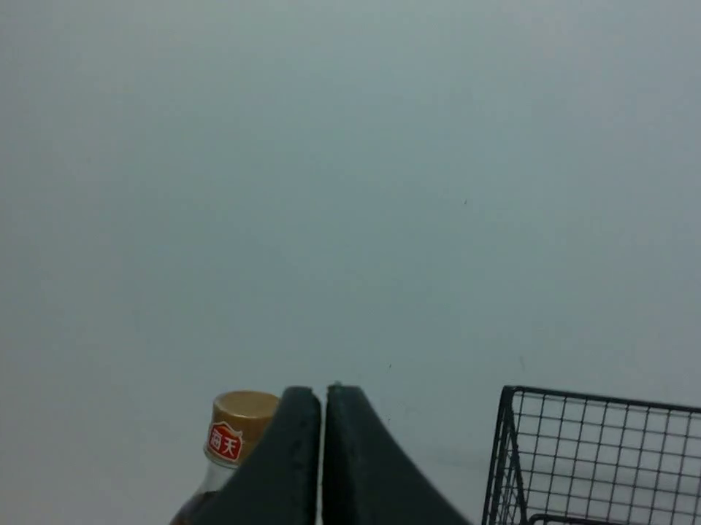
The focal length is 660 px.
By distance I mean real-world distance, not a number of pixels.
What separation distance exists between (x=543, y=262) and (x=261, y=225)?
0.714ft

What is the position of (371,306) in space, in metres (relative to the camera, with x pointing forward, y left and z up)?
(0.518, -0.016, -0.035)

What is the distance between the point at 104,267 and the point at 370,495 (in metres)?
0.47

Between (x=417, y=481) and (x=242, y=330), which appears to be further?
(x=242, y=330)

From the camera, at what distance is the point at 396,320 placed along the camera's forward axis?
0.52 meters

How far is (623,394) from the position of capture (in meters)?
0.54

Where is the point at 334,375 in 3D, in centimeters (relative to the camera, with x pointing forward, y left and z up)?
(53.0, 1.3, -9.2)

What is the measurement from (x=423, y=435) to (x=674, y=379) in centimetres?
20.2

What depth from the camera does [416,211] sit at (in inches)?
19.83

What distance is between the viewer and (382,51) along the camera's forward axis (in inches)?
18.94

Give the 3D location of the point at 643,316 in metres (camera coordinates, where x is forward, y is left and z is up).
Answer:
(0.526, -0.226, -0.042)

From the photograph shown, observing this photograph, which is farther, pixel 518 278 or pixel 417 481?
pixel 518 278

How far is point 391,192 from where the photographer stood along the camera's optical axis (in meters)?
0.50

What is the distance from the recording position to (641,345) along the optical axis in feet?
1.74

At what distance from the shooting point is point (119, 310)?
51.1 centimetres

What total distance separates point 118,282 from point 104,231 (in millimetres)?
41

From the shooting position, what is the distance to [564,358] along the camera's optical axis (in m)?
0.53

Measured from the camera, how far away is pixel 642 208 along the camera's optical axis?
0.51m

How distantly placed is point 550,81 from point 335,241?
0.19 m

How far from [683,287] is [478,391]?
17.4 cm
